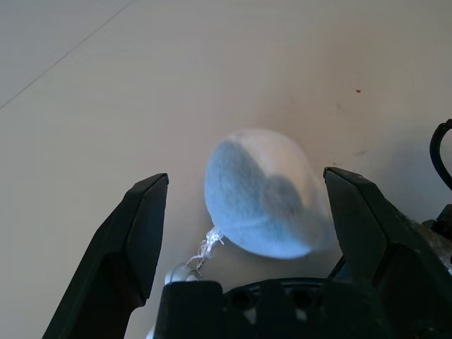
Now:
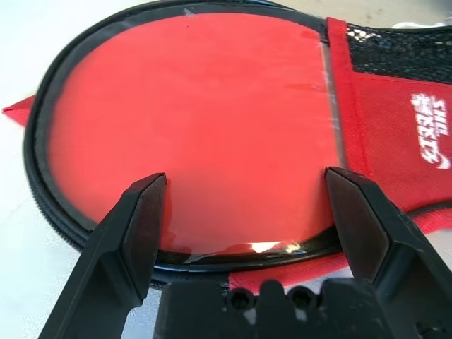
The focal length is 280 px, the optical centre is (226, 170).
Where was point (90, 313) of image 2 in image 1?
on the gripper
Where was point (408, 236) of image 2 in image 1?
on the gripper
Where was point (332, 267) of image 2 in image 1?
out of view
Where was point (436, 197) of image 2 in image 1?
out of view
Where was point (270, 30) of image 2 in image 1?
out of view
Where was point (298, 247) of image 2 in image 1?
out of view
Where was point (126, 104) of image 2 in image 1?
out of view
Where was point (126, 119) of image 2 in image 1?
out of view
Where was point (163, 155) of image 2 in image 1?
out of view
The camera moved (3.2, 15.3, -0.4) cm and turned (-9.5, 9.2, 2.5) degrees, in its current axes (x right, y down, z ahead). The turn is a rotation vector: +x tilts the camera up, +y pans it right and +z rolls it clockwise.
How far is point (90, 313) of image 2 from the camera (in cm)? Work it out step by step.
Same point in image 1: it moves with the camera, so can't triangulate
Depth by eye ≈ 6.6 cm
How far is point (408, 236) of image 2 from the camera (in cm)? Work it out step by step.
Same point in image 1: it moves with the camera, so can't triangulate
Depth by eye ≈ 7.3 cm
